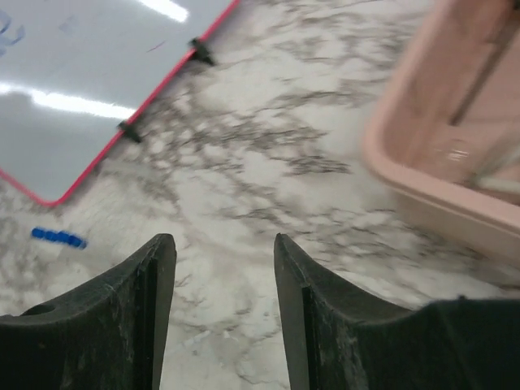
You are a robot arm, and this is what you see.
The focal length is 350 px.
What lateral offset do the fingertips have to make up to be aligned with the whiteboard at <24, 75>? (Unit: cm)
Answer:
That's 26.3 cm to the left.
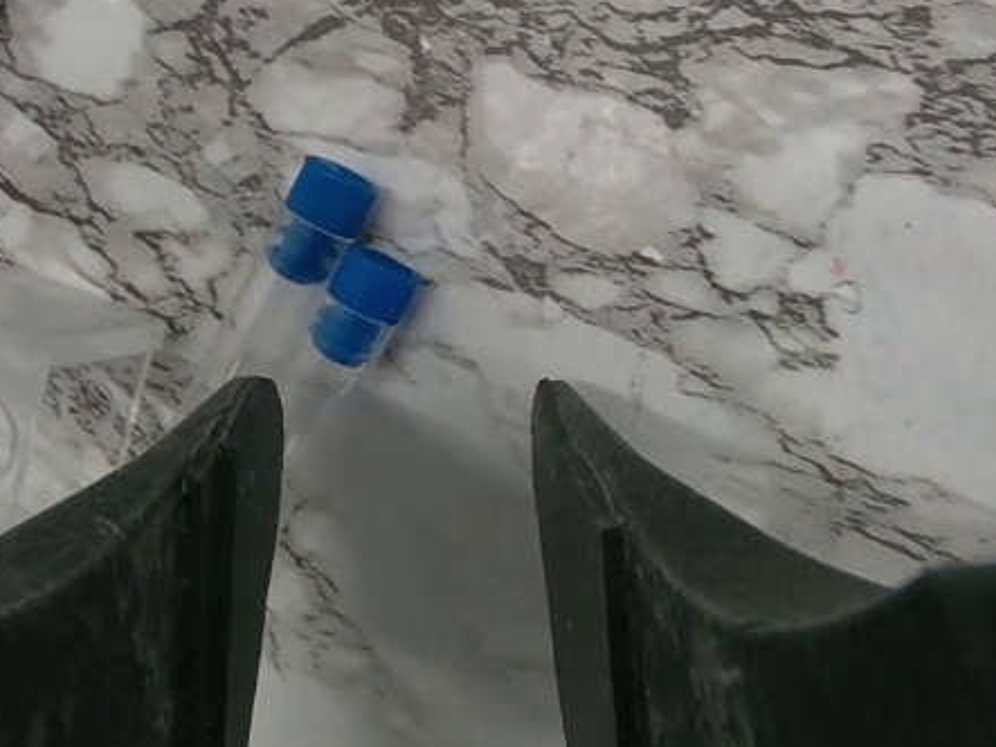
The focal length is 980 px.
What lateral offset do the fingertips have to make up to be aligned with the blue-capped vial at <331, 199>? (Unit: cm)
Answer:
That's 1.1 cm to the left.
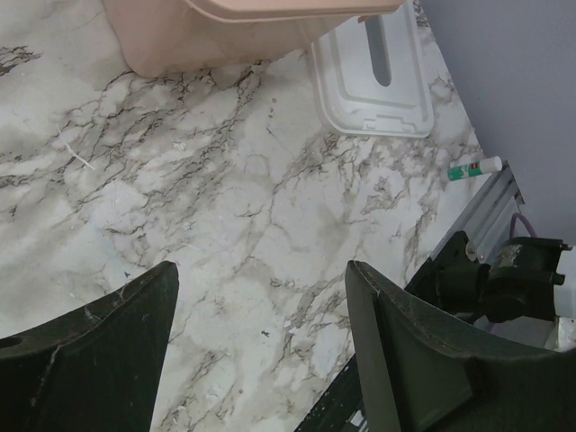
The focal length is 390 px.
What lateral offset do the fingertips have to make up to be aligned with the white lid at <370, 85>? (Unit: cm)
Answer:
That's 11.7 cm to the right.
